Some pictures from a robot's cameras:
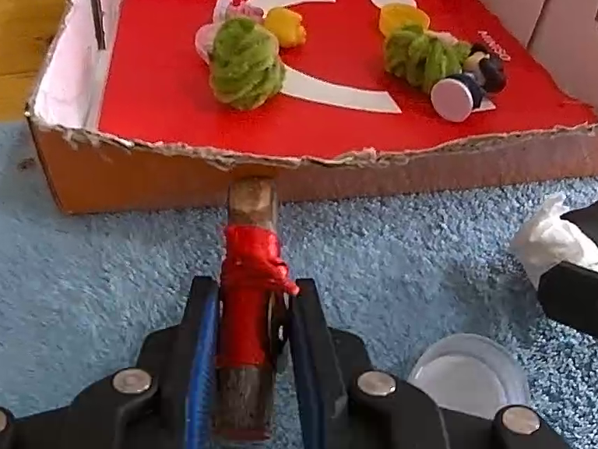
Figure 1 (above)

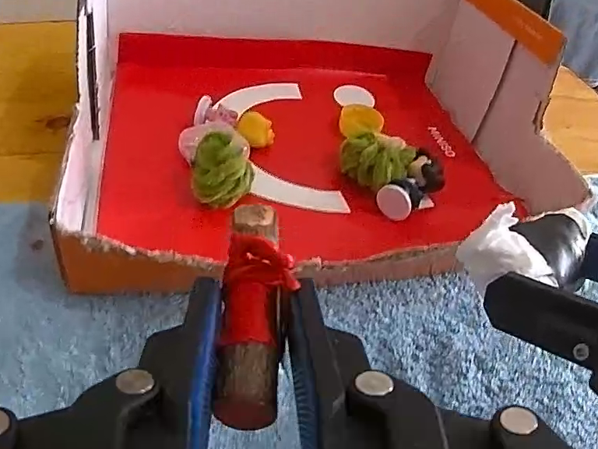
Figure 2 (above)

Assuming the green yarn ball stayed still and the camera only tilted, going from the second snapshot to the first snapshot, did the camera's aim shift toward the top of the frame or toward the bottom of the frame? toward the bottom of the frame
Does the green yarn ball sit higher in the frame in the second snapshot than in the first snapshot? no
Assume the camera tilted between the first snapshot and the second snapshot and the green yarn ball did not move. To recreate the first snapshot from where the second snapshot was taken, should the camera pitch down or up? down
